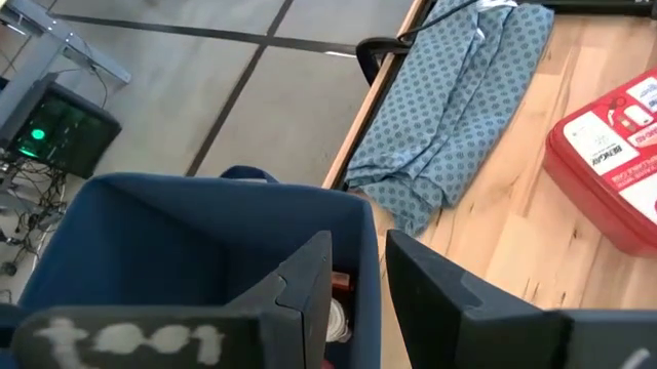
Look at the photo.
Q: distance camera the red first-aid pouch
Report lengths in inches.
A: 13.3
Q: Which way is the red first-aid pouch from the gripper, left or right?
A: right
